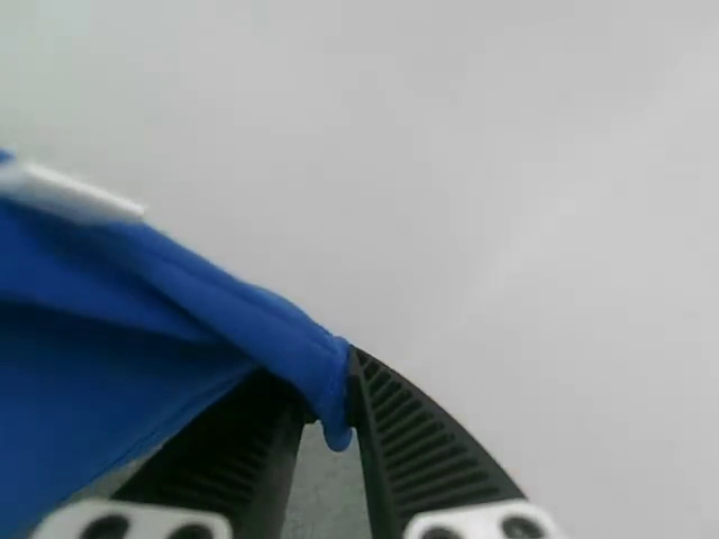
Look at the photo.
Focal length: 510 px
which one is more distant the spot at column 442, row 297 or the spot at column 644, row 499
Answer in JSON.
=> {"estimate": "spot at column 442, row 297"}
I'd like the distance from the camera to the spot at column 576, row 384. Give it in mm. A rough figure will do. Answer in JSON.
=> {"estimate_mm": 513}
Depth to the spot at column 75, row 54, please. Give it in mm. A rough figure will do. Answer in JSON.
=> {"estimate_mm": 412}
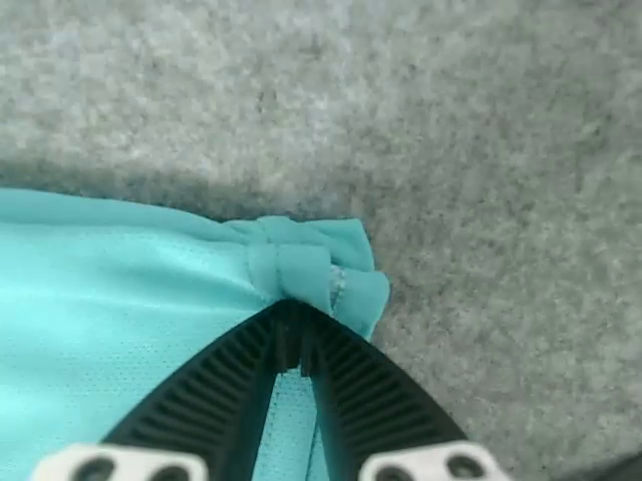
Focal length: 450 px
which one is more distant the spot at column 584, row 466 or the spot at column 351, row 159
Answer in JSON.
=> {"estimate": "spot at column 584, row 466"}
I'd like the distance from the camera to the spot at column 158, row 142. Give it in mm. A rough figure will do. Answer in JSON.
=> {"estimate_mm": 113}
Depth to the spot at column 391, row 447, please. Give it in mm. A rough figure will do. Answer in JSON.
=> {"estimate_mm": 80}
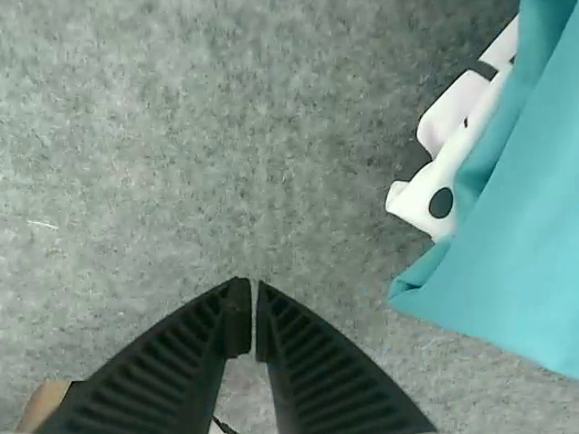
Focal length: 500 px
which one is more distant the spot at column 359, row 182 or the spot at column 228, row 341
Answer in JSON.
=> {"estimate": "spot at column 359, row 182"}
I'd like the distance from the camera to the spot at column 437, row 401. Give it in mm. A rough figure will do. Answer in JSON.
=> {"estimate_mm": 264}
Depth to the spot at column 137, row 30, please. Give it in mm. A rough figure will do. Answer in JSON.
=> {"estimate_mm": 190}
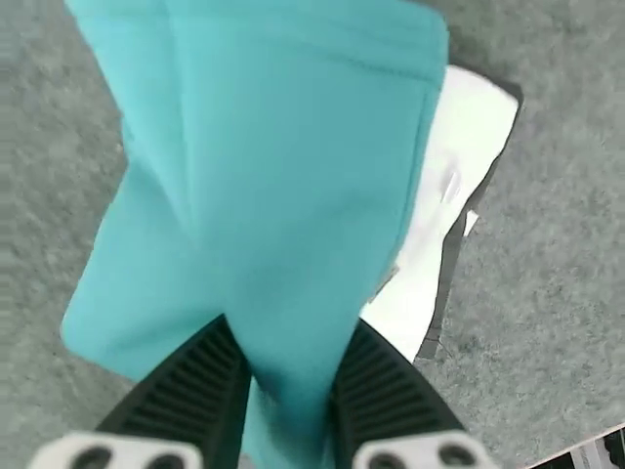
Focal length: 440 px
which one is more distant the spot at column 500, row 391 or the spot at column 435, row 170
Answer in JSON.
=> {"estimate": "spot at column 500, row 391"}
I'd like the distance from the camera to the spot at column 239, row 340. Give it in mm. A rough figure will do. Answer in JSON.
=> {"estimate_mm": 116}
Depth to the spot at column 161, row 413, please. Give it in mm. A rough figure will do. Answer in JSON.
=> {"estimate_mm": 84}
